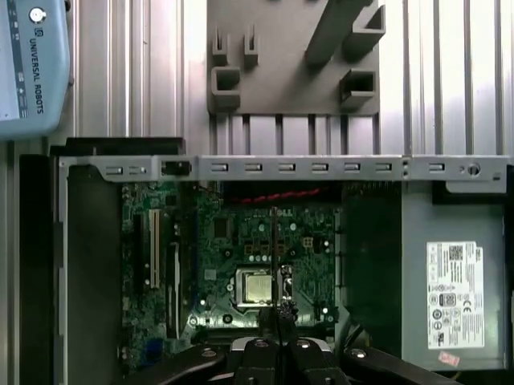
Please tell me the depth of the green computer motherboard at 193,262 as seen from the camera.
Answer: 335 millimeters
